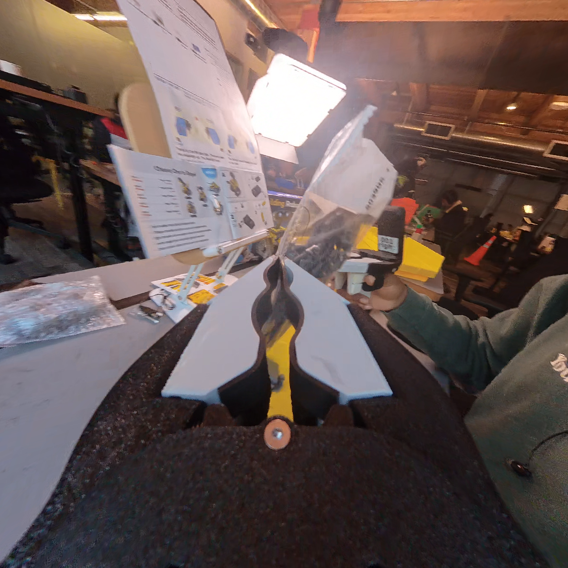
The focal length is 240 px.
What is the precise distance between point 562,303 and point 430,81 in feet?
14.049

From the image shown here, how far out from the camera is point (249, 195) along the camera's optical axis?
50.9 centimetres

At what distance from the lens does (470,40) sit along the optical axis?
291.2 cm

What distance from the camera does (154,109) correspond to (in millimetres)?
313

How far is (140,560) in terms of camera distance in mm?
37

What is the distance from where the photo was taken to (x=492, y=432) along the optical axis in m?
0.306

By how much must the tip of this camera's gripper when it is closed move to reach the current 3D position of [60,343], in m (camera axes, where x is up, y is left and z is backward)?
(-0.103, 0.335, -0.205)

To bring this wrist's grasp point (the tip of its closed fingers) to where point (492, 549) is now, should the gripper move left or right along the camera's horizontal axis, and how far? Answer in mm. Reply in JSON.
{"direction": "right", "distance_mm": 33}

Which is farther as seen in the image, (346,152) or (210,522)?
(346,152)

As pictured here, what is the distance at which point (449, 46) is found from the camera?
118.94 inches

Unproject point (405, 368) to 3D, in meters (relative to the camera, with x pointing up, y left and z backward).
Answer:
(-0.025, -0.036, -0.071)

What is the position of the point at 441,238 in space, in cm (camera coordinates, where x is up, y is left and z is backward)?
(68.1, -237.5, -359.9)

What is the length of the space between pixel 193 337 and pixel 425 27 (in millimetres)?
4872

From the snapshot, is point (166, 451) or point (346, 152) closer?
point (166, 451)

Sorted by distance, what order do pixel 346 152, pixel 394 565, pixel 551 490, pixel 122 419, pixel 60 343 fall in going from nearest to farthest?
pixel 394 565
pixel 122 419
pixel 346 152
pixel 551 490
pixel 60 343

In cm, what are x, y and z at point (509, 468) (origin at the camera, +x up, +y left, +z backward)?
(-19.9, -24.5, -25.8)

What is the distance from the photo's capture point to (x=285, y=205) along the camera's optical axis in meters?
0.762

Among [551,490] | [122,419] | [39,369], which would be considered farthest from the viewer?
[39,369]

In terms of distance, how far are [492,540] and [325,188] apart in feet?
0.482

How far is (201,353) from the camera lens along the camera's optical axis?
7.5 cm

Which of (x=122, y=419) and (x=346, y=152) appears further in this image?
(x=346, y=152)

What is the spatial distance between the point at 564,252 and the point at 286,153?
1386 mm

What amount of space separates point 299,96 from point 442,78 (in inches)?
153.39

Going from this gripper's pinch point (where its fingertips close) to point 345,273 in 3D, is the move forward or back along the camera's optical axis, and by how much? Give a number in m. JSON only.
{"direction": "forward", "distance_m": 0.232}

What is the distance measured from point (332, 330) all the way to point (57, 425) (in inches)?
13.99

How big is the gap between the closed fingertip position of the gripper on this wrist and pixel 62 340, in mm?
410

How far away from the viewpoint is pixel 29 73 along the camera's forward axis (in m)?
2.439
